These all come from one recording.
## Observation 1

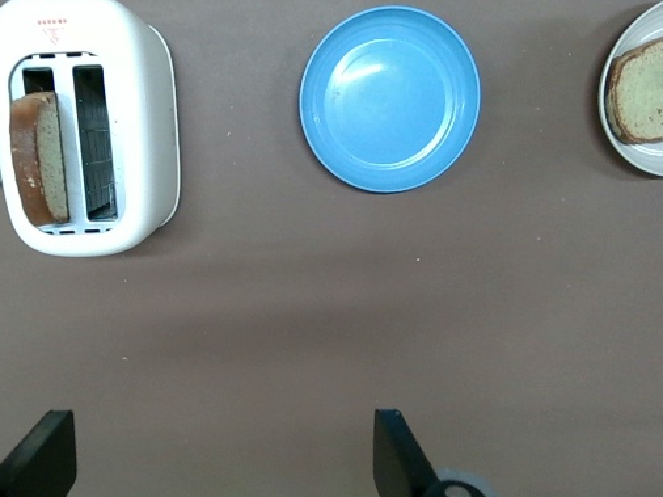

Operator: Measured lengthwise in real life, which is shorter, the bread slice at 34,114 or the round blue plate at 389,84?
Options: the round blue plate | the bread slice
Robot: the bread slice
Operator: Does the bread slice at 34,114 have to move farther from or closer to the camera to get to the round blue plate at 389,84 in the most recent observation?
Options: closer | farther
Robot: farther
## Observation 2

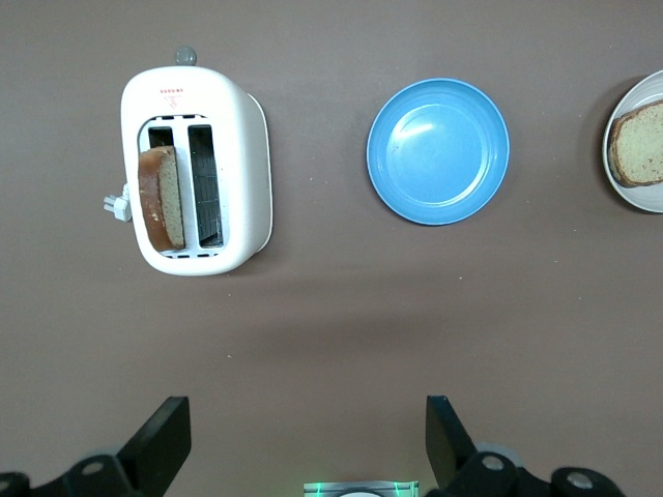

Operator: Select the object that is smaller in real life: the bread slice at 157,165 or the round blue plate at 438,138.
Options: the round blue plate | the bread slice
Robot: the bread slice
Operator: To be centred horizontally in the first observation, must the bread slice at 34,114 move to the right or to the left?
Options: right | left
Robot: right
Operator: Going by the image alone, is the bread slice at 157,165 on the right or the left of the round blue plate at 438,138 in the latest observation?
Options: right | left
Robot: left
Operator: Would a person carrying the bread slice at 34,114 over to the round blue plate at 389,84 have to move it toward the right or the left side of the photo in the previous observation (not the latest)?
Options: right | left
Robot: right
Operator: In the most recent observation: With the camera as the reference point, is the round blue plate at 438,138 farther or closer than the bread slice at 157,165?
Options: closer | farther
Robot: farther
